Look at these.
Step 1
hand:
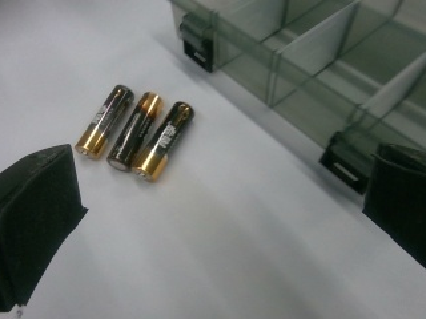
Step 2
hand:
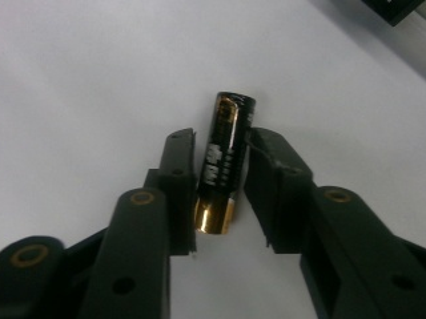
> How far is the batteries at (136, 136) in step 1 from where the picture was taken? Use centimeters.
16.1 cm
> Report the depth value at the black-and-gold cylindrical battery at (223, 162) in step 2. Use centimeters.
9.5 cm
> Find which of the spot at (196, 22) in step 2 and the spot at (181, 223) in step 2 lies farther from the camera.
the spot at (196, 22) in step 2
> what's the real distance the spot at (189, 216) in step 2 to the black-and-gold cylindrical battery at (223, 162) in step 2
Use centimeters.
2.5 cm
